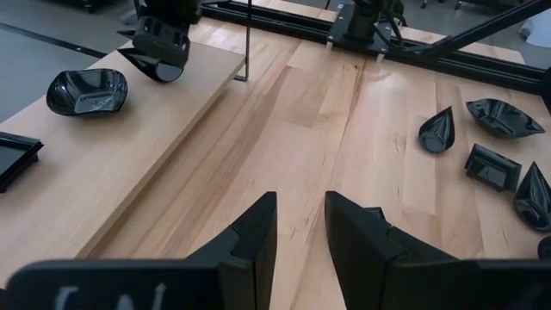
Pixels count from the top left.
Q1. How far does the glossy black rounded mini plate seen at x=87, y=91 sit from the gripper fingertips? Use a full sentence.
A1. The gap between the jaw tips and the glossy black rounded mini plate seen at x=87, y=91 is about 34.3 centimeters.

